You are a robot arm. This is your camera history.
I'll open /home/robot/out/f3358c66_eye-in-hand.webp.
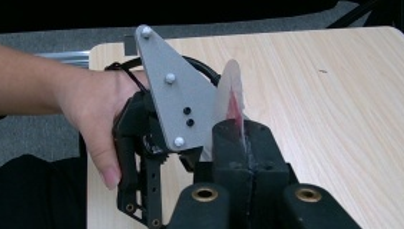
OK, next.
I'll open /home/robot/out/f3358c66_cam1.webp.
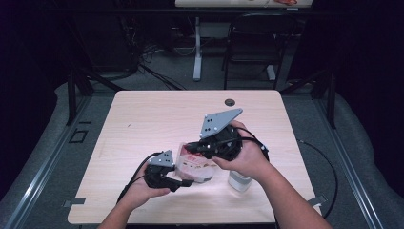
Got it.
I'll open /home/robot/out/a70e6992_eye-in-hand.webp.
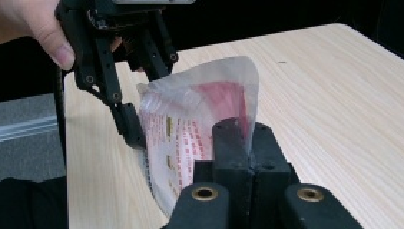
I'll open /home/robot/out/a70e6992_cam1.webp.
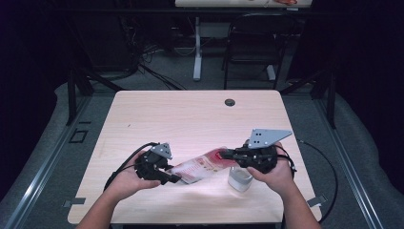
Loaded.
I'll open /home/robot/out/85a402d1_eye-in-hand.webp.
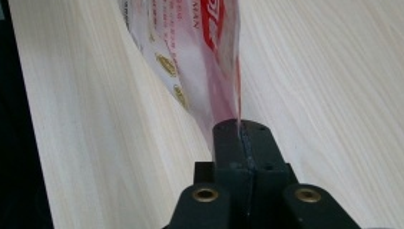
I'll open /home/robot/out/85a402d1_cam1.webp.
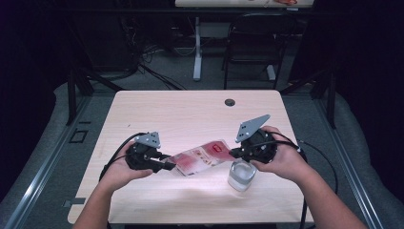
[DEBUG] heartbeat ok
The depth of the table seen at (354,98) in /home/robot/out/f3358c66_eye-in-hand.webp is 48.9 centimetres.
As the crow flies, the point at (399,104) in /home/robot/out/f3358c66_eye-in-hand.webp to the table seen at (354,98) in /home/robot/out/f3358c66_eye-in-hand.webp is 7.2 centimetres.
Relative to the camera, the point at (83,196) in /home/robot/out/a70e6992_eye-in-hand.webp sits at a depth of 35.6 centimetres.
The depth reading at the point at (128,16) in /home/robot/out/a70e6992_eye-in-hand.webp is 23.4 centimetres.
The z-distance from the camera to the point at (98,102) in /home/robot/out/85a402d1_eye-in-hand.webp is 32.1 centimetres.
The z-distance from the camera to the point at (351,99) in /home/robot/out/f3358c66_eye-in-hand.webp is 48.7 centimetres.
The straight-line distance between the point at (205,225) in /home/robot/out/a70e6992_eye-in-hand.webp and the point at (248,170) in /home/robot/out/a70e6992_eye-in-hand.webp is 2.3 centimetres.
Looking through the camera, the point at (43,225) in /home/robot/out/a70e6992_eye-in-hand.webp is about 40.1 centimetres away.
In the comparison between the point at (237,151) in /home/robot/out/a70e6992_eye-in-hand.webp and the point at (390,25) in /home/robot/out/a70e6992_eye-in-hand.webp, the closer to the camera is the point at (237,151) in /home/robot/out/a70e6992_eye-in-hand.webp.
